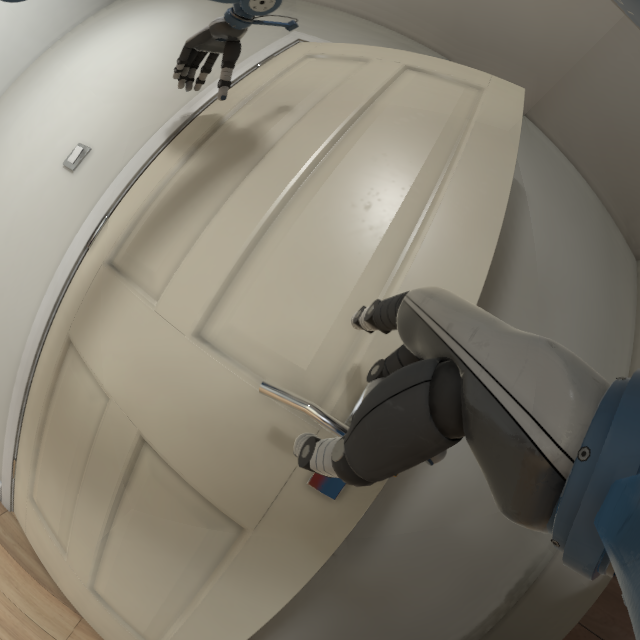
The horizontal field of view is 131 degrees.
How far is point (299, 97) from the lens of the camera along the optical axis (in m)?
0.523

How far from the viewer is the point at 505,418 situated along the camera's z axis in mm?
65

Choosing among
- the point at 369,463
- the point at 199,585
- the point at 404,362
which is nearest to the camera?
the point at 369,463

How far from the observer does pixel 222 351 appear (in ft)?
1.259

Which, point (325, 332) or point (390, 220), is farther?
point (390, 220)

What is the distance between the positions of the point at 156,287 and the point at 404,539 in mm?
814

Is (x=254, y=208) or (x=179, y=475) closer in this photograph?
(x=179, y=475)

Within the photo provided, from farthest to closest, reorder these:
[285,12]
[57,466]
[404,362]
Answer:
[285,12]
[57,466]
[404,362]

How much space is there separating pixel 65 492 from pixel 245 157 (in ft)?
2.782

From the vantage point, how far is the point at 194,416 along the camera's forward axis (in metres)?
0.353

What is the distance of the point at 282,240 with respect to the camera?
40.8cm

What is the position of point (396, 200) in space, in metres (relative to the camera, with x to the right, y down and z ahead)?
(0.119, -0.185, 0.395)

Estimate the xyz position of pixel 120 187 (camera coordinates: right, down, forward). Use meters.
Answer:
(-0.501, -0.333, 0.521)

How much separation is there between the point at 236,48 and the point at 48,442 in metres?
1.005

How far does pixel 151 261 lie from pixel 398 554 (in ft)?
2.966

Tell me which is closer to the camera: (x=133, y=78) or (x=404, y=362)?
(x=404, y=362)

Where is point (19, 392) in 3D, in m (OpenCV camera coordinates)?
(-0.824, 0.199, 0.425)

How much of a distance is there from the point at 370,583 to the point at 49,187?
149.0cm

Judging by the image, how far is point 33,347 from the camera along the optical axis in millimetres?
449

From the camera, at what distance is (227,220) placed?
43.5 centimetres

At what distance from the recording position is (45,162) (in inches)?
19.51

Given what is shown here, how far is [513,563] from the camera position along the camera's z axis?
1.898 ft

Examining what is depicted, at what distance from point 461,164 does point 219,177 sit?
45.4 centimetres
